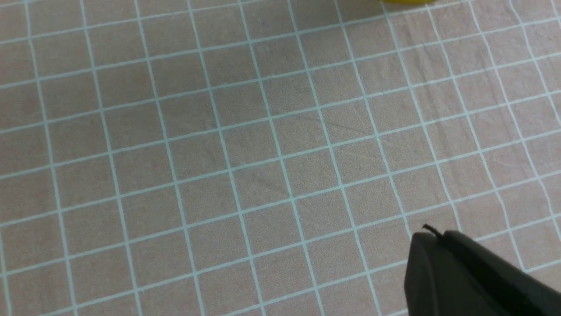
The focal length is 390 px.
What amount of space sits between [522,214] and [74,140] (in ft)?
1.36

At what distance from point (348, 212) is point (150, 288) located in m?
0.18

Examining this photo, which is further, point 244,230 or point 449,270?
point 244,230

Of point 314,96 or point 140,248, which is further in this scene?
point 314,96

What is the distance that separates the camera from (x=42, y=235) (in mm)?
318

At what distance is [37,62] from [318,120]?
0.26 metres

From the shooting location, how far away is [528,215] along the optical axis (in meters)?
0.38

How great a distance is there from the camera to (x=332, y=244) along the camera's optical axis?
0.35 m

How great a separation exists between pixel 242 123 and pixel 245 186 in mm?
59

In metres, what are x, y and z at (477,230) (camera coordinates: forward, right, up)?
(0.372, 0.181, -0.063)

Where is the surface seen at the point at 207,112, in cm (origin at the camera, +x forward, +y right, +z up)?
(36.2, -6.9, 4.6)

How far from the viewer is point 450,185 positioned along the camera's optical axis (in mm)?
379

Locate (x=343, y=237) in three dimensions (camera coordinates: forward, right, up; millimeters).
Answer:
(352, 53, -66)

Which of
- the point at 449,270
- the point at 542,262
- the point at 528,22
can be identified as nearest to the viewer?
the point at 449,270

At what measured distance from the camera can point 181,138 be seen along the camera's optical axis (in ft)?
1.16

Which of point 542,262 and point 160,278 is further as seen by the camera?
point 542,262

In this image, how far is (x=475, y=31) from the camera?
0.43m

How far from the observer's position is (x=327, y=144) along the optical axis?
0.37 meters

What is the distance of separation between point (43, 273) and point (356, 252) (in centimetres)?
25.6

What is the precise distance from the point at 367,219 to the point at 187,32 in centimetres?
24.3

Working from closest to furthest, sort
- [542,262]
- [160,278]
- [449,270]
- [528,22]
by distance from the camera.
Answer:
[449,270]
[160,278]
[542,262]
[528,22]

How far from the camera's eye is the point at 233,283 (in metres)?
0.33

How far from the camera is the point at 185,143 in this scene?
13.86 inches
